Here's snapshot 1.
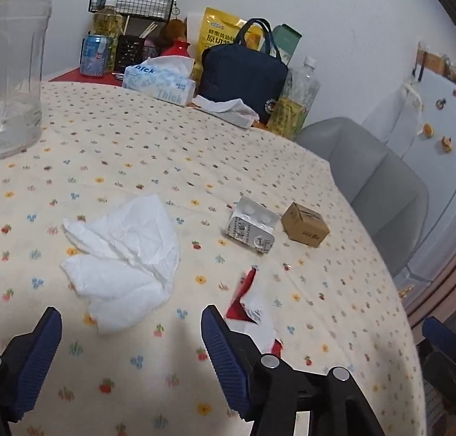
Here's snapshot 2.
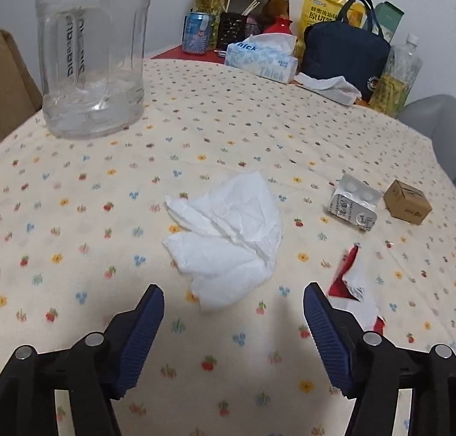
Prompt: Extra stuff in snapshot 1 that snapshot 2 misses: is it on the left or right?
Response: right

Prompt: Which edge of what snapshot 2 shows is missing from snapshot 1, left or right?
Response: left

